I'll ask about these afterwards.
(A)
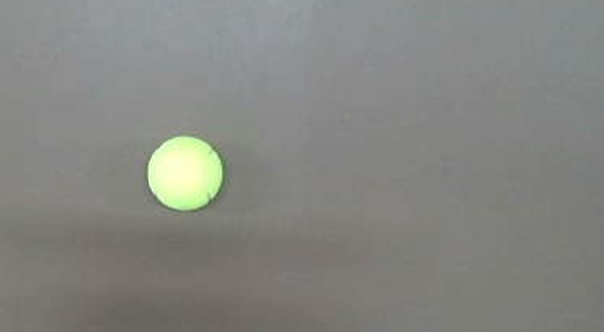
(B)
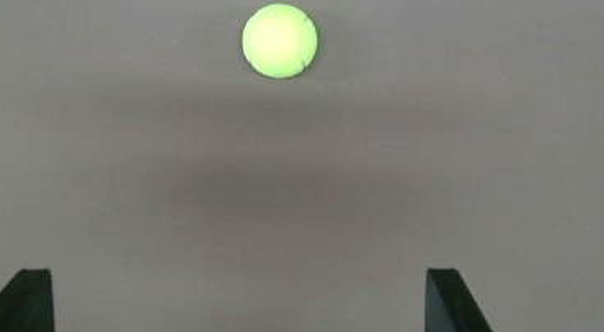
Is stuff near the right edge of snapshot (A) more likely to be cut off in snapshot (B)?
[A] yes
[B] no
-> [A]
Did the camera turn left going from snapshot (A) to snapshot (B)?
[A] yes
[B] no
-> [A]
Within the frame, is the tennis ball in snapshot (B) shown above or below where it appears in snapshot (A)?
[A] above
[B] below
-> [A]
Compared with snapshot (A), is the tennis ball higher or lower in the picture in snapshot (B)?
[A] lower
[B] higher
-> [B]
